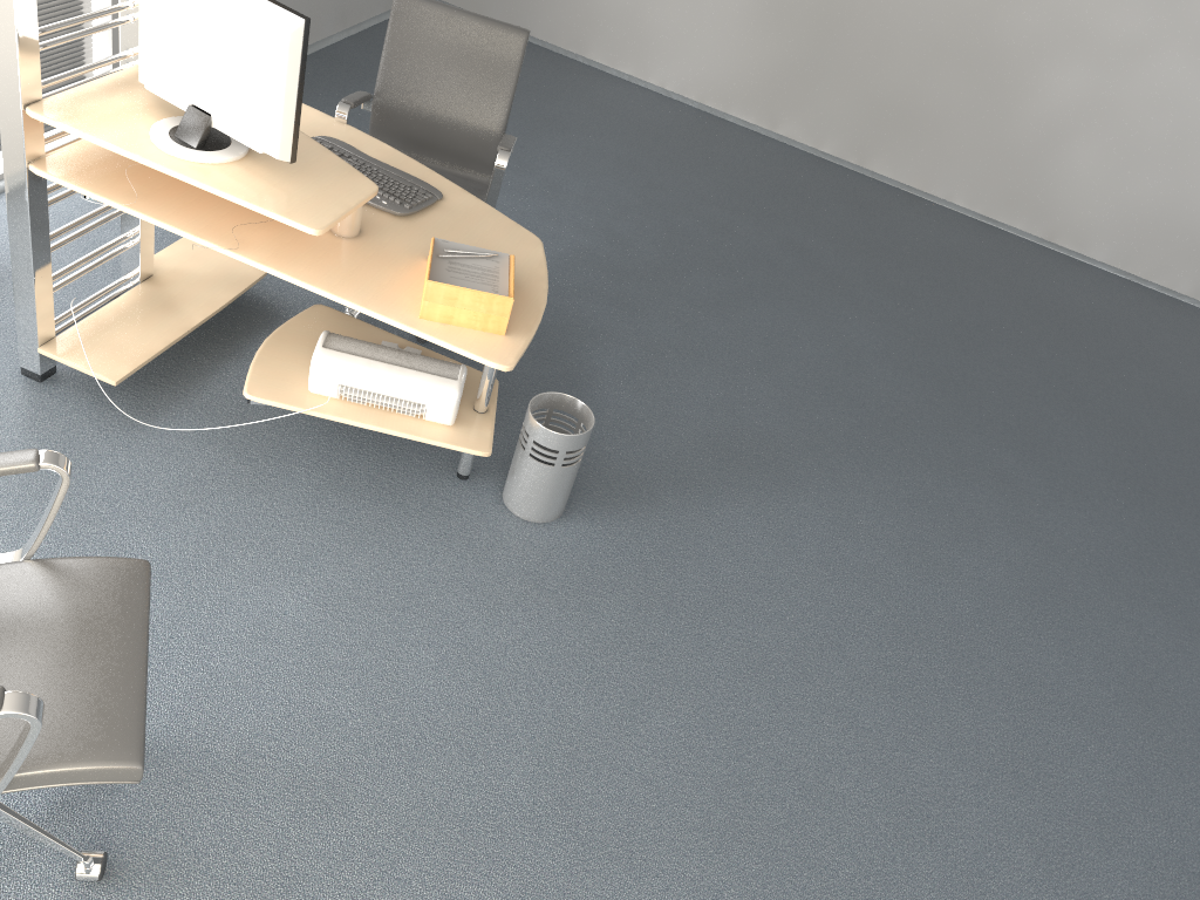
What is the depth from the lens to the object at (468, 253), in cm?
285.2
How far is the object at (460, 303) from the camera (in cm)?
280.2
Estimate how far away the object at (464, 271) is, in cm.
276.8
